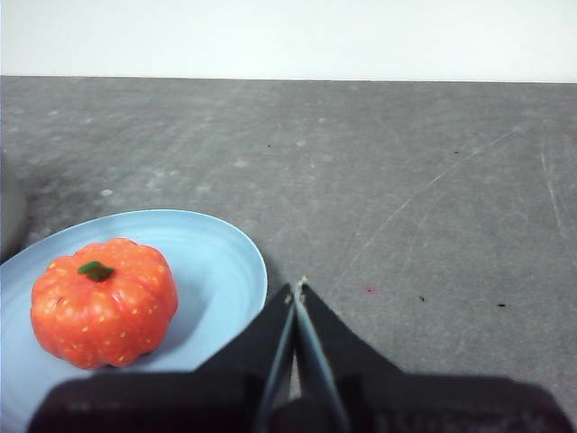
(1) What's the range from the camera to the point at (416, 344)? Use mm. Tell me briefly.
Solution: About 258 millimeters from the camera.
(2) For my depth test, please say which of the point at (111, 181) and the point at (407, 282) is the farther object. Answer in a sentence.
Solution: It's the point at (111, 181).
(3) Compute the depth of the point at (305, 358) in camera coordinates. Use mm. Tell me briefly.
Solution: Around 104 millimeters.
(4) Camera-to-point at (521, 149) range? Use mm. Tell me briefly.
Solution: 475 millimeters from the camera.
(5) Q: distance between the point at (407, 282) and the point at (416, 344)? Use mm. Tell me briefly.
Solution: About 55 millimeters.
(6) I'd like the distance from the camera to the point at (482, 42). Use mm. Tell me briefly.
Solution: Roughly 662 millimeters from the viewpoint.
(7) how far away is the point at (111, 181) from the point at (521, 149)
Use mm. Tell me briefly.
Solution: 467 millimeters
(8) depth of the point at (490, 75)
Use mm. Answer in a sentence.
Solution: The camera is 690 millimeters from the point at (490, 75).
